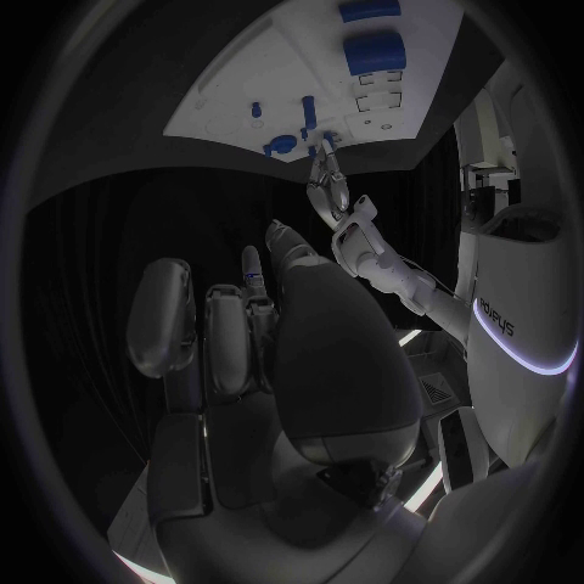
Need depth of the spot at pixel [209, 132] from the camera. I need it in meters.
0.214
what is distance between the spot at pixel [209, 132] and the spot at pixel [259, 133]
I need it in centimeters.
9.7
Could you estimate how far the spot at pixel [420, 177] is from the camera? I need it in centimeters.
90.7
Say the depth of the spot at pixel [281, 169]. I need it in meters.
0.543
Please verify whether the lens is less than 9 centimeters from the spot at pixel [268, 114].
no
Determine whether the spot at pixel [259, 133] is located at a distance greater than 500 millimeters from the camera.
no
